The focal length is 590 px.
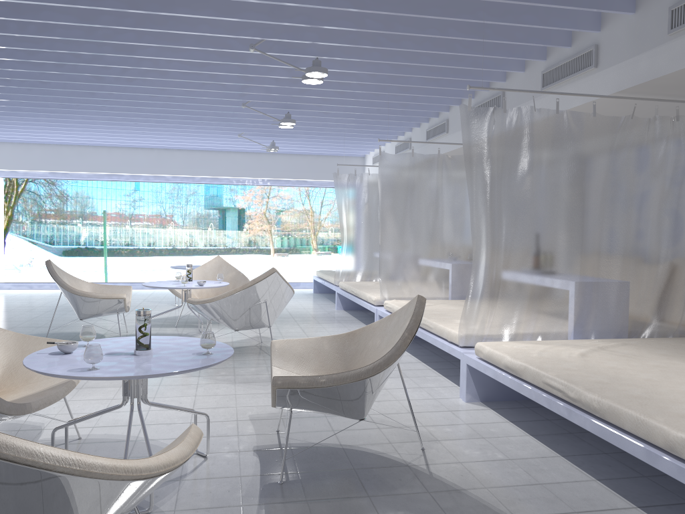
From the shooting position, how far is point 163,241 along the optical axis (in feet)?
39.5

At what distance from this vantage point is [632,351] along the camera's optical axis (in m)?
3.37

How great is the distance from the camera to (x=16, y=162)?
982 centimetres

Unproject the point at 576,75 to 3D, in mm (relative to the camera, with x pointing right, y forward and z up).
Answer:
(1702, 4305, 1313)

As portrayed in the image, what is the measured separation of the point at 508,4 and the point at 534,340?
2206 millimetres

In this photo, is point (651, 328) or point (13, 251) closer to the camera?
point (651, 328)

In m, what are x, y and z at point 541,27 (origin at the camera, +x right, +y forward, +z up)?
(1.34, 4.01, 1.55)

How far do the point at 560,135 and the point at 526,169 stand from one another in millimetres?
354

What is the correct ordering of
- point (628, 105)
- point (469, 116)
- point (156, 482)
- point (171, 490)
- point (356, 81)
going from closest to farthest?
point (156, 482) → point (171, 490) → point (469, 116) → point (628, 105) → point (356, 81)

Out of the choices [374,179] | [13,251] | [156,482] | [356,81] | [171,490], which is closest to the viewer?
[156,482]

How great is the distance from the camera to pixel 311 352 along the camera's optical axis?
10.4 ft

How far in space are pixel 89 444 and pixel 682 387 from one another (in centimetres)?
275

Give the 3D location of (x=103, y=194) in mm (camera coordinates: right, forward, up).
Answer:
(-4747, 11777, 1242)

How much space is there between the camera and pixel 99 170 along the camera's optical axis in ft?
33.0

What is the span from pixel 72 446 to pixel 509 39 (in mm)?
3826

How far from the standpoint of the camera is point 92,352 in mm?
2158

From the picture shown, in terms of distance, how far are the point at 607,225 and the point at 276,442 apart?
2587mm

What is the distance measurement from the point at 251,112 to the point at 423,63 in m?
2.77

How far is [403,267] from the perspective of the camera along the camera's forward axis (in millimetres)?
5960

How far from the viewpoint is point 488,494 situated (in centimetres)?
241

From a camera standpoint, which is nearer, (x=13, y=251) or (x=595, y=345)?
(x=595, y=345)

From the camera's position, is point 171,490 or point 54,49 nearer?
point 171,490

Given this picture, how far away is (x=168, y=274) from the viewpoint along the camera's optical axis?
12.1 metres
